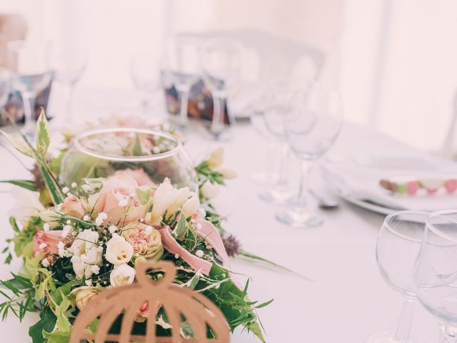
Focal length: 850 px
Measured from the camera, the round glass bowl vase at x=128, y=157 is 0.898 m away.
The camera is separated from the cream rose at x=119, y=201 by 0.848 m.
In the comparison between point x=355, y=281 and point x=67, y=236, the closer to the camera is point x=67, y=236.
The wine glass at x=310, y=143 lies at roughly 1.151 m from the camera.
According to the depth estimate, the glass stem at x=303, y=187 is 1.169 m from the camera.
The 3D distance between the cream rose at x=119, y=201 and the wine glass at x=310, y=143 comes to 0.381 m.
